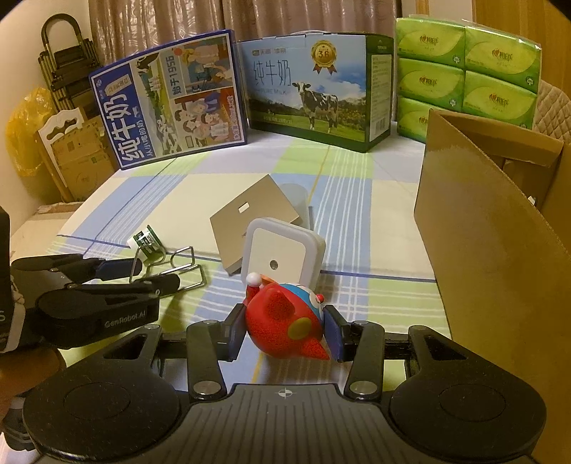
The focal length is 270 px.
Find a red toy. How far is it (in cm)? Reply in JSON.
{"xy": [284, 318], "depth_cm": 11.6}
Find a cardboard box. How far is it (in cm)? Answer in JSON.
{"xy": [320, 87], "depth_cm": 37.5}
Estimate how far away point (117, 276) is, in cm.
21.1
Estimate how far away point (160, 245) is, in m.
0.27
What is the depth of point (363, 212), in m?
0.30
